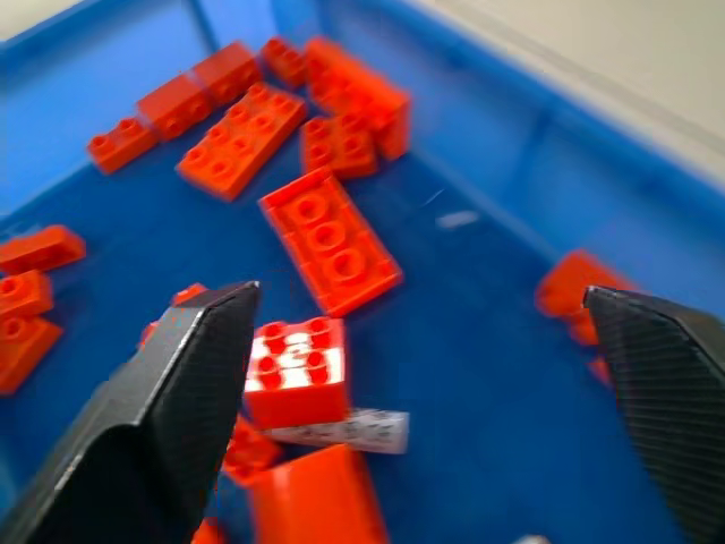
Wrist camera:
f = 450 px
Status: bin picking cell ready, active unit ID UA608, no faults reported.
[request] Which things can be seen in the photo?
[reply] Red toy bricks, a whitish-grey cylindrical object, a blue bin and two dark gripper jaws.
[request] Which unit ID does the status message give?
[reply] UA608
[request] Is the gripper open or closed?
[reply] It is open.
[request] What distance separates the point at pixel (340, 430) from the camera in mm? Roughly is fine.
[reply] 144 mm
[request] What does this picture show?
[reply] A gripper's two dark jaws reach into a blue bin holding scattered red toy bricks and a small whitish-grey cylindrical object.
